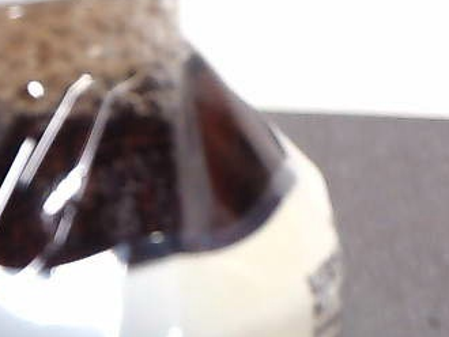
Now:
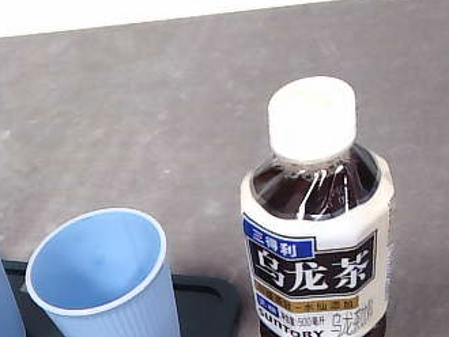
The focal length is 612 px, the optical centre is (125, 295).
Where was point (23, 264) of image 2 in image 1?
out of view
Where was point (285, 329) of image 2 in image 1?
out of view
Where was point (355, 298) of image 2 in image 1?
out of view
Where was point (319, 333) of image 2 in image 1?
out of view
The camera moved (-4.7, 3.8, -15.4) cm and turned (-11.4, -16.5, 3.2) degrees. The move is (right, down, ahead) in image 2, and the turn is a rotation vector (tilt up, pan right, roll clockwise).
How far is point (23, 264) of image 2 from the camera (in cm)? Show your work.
In image 1: out of view, so can't triangulate
Depth ≈ 52.3 cm
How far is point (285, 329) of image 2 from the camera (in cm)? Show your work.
In image 1: out of view, so can't triangulate
Depth ≈ 28.3 cm
